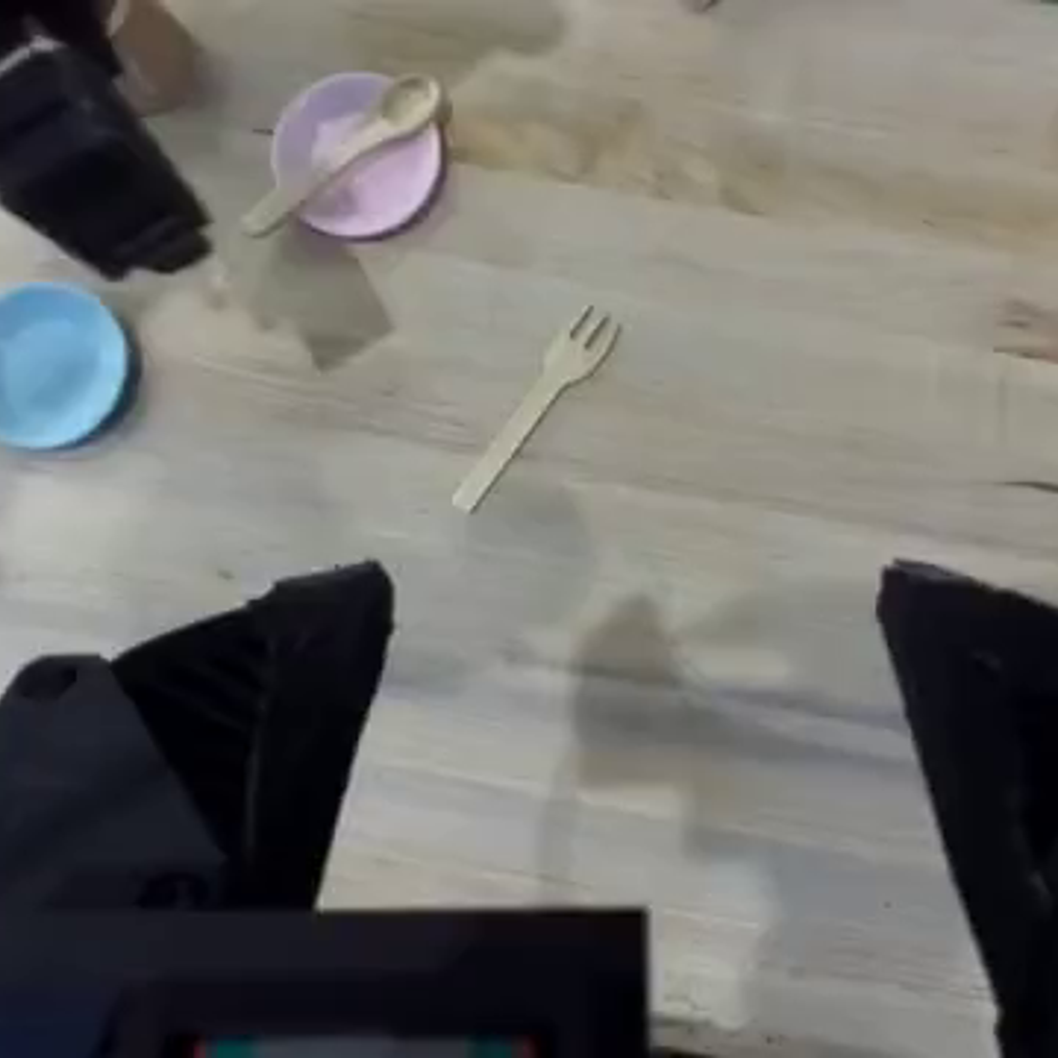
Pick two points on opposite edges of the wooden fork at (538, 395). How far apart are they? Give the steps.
Actual size ≈ 10.7 cm
Edge pixels: (456, 490), (609, 316)
Size in pixels = √((609 − 456)² + (490 − 316)²) = 232 px
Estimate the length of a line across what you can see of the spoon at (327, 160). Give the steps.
Actual size ≈ 11.2 cm
Edge pixels: (242, 218), (439, 84)
Size in pixels = √((439 − 242)² + (218 − 84)²) = 238 px
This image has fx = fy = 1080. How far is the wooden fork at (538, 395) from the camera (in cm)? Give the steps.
Depth = focal length × actual size / size in pixels = 1080 × 10.7 / 232 = 49.8 cm
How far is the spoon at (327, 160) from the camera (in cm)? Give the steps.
Depth = focal length × actual size / size in pixels = 1080 × 11.2 / 238 = 50.8 cm
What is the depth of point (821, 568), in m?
0.488
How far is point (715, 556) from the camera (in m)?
0.489
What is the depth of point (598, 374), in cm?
49.8
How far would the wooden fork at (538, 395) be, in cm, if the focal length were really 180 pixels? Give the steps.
Depth = focal length × actual size / size in pixels = 180 × 10.7 / 232 = 8.3 cm
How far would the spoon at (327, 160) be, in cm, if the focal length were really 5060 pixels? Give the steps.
Depth = focal length × actual size / size in pixels = 5060 × 11.2 / 238 = 238.1 cm
